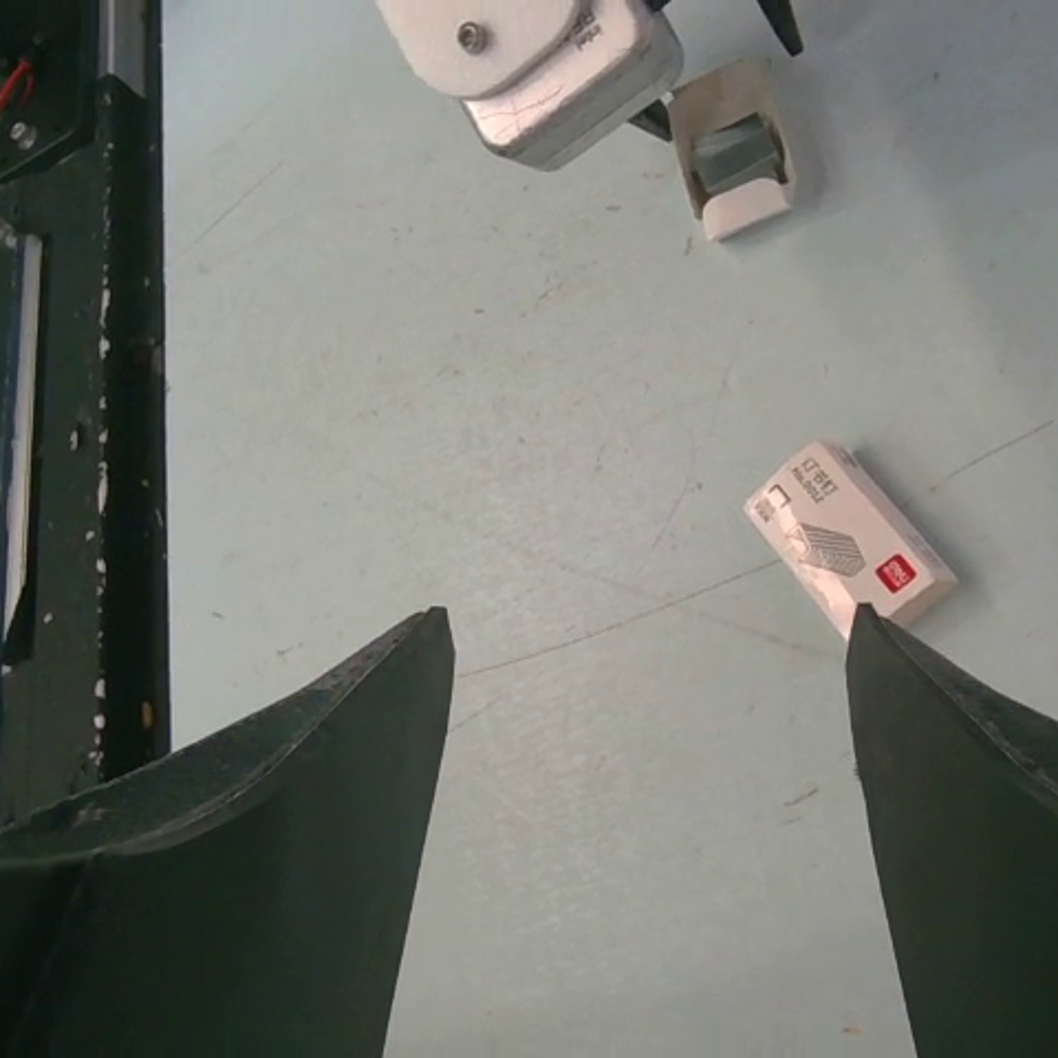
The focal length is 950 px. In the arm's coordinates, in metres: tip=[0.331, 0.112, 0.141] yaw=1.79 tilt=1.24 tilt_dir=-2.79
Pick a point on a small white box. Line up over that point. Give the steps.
Small white box: at (845, 541)
Going straight down, the gripper lands at: (821, 730)
Offset right in the image ~ 0.013 m
Offset up in the image ~ 0.048 m
Image right, in the arm's axes = (cos(yaw), sin(yaw)) = (cos(1.79), sin(1.79)) = (-0.217, 0.976)
Image up, in the arm's axes = (-sin(yaw), cos(yaw)) = (-0.976, -0.217)
Move = offset right * image right + offset up * image up = 0.013 * (-0.217, 0.976) + 0.048 * (-0.976, -0.217) = (-0.050, 0.002) m
Target = tip + move = (0.331, 0.112) + (-0.050, 0.002) = (0.281, 0.114) m
Length of the move = sqrt((-0.050)**2 + 0.002**2) = 0.050 m
Lined up before the move (within 0.02 m)? 0.050 >= 0.02, so no
